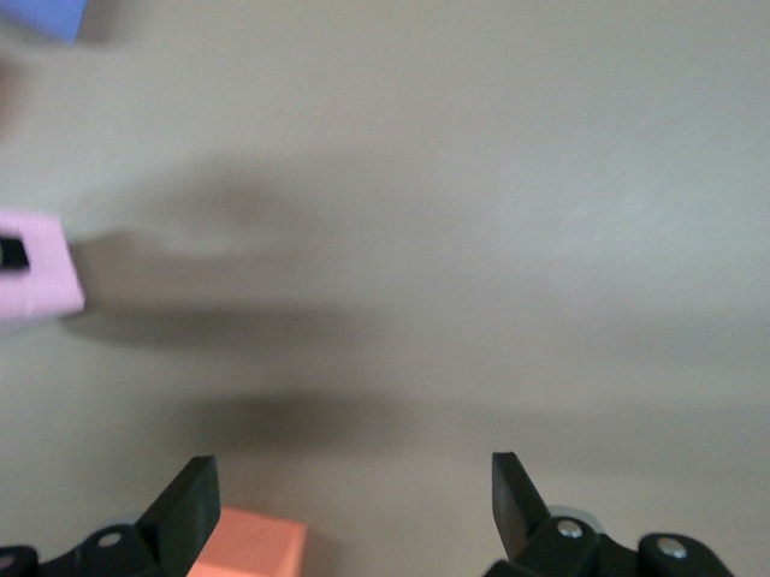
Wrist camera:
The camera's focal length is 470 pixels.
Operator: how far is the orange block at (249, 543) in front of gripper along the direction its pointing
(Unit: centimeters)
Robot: Roughly 11.5 centimeters
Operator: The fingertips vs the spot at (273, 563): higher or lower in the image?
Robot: Higher
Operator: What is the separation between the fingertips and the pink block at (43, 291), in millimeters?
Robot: Roughly 234 millimeters
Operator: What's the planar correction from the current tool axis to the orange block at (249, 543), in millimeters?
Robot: Left: 75 millimeters, then down: 114 millimeters
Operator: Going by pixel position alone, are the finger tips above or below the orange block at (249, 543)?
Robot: Above
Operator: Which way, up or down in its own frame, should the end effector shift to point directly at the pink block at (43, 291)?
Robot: Up
